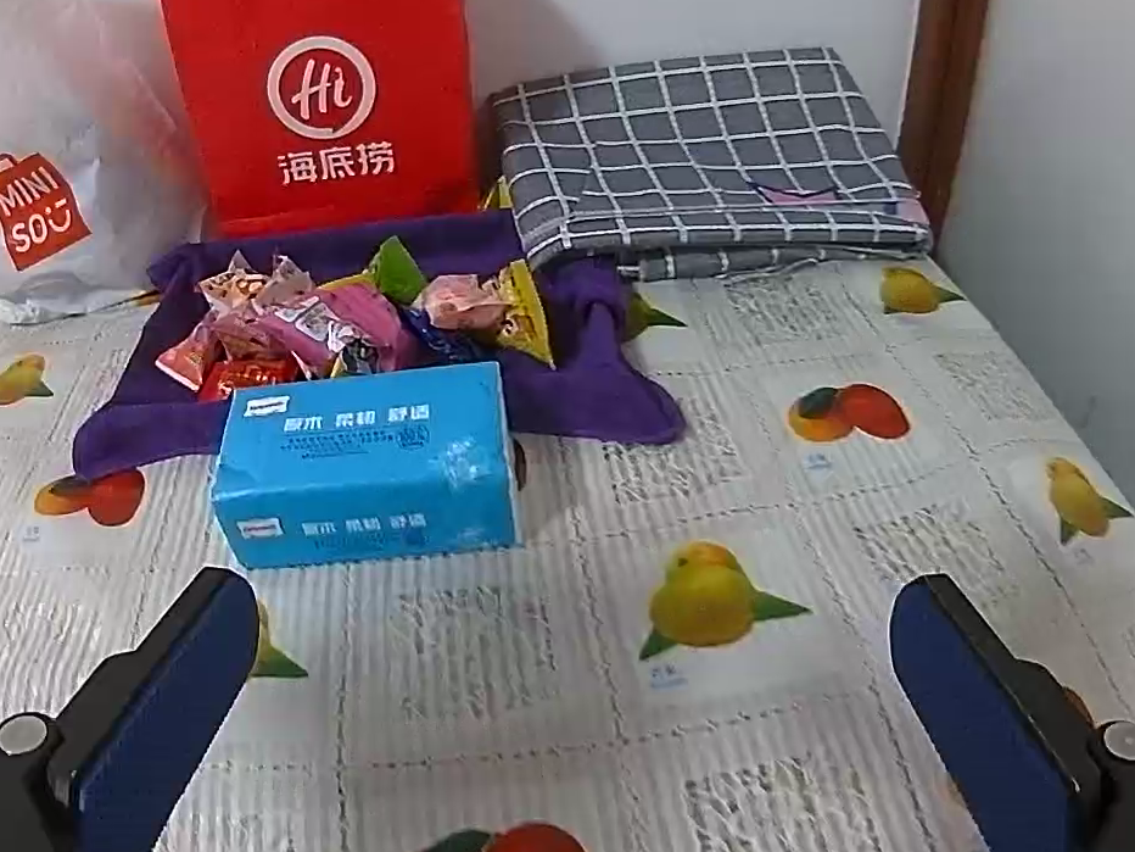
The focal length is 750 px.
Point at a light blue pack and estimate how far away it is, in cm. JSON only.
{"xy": [361, 465], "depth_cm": 35.4}
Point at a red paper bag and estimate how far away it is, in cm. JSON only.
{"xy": [319, 46], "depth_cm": 49.5}
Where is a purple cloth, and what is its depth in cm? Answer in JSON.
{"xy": [597, 393], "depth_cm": 43.8}
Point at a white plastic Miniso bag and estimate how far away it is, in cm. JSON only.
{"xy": [49, 161], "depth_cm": 46.7}
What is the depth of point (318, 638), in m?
0.34
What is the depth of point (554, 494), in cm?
41.7
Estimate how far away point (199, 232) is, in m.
0.59
